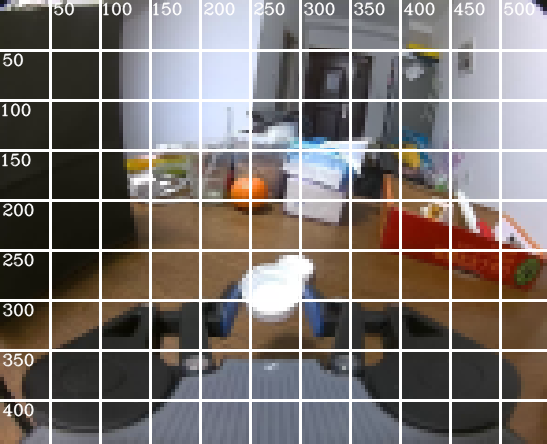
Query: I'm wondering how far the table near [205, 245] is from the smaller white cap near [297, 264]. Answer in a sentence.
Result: Going straight from the smaller white cap near [297, 264] to the table near [205, 245] covers 5.0 in.
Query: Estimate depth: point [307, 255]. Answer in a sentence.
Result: Along the camera's viewing axis, point [307, 255] is 13.2 in out.
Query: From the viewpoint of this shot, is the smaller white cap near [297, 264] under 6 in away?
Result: nope
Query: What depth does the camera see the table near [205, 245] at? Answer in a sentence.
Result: The scene depth at the table near [205, 245] is 13.1 in.
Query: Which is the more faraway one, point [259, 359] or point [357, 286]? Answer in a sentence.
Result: Comparing point [259, 359] with point [357, 286], the object at greater depth is point [357, 286].
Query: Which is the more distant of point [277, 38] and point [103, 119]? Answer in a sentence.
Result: Depth comparison of point [277, 38] and point [103, 119]: the farther is point [277, 38].
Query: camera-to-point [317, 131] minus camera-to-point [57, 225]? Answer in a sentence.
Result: From the viewpoint, point [317, 131] is farther than point [57, 225] by approximately 166.3 in.
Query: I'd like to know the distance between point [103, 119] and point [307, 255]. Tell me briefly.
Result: Straight-line distance, point [103, 119] to point [307, 255]: 12.2 in.
